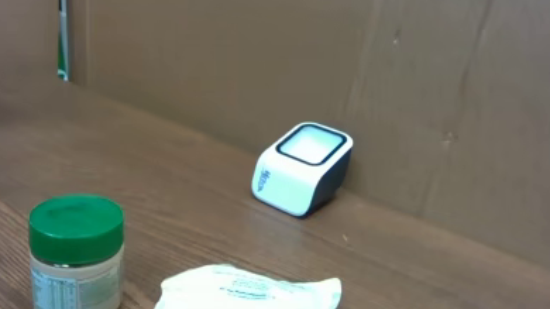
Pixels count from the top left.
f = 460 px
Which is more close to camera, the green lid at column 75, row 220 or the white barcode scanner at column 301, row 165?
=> the green lid
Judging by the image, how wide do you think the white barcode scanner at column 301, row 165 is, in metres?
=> 0.109 metres
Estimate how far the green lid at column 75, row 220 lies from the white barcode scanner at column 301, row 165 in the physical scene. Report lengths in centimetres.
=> 30.4 centimetres
